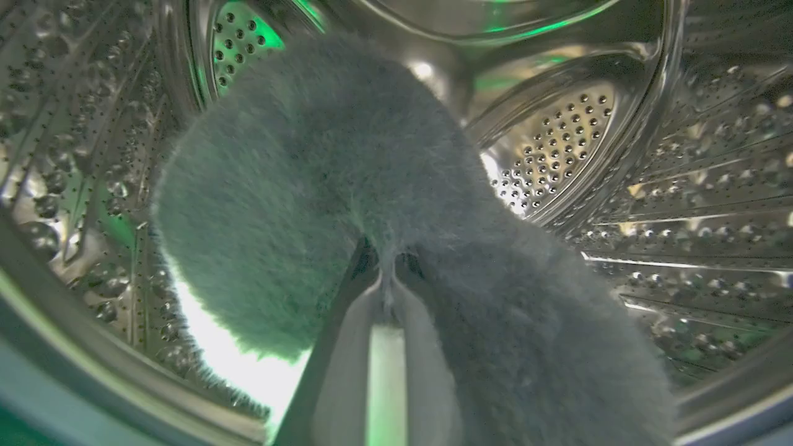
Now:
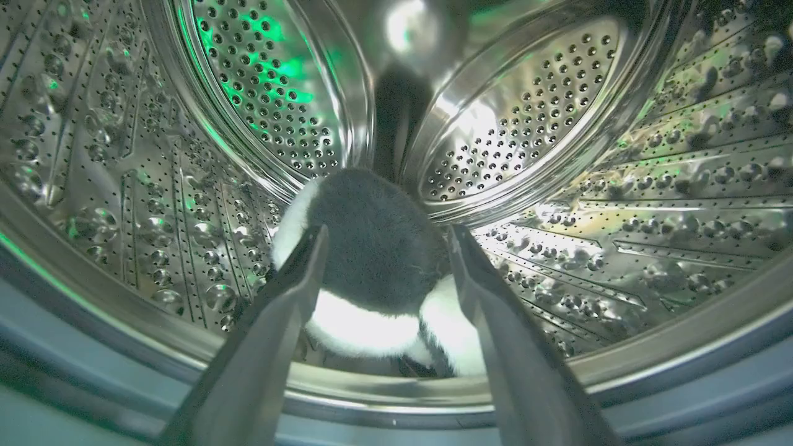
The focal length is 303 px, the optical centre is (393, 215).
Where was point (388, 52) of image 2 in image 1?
hidden
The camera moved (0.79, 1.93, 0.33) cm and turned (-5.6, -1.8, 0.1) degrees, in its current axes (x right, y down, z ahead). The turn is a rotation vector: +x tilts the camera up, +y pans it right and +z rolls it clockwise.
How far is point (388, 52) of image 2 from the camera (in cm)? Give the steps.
Same point in image 1: hidden, so can't triangulate
Depth by eye ~ 34.4 cm
